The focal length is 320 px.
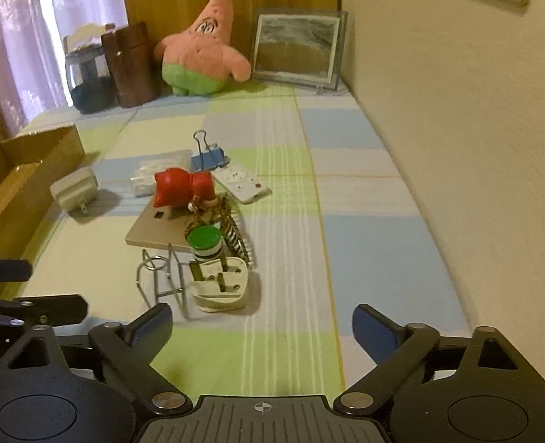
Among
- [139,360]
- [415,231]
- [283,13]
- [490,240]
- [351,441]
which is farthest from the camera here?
[283,13]

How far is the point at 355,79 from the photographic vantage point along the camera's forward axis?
0.600 meters

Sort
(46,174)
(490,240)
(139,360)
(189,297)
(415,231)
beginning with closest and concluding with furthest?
(139,360) < (490,240) < (189,297) < (415,231) < (46,174)

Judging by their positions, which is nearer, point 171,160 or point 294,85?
point 171,160

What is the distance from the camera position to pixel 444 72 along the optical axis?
0.260 m

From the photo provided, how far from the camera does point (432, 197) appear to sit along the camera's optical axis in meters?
0.321

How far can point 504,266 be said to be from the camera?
19.4 centimetres

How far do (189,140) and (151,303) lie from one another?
311 millimetres

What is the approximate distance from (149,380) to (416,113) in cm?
38.5

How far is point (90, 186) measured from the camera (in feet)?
1.174

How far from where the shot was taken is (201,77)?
0.602 m

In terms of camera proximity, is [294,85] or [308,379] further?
[294,85]

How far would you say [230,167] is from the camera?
0.403 metres

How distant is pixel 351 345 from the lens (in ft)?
0.767

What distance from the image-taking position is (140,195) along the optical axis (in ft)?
1.293

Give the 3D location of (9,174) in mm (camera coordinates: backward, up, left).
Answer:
(-480, 101, 526)

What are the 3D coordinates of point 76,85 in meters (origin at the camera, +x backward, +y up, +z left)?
(-0.624, 0.337, 0.473)

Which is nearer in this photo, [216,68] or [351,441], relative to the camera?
[351,441]

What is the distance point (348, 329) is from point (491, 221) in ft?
0.481

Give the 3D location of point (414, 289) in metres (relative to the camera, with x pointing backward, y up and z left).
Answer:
(-0.268, -0.061, -0.130)

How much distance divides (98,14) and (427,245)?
1.746 meters

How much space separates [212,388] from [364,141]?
0.400m

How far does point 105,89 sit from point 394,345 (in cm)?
79.2
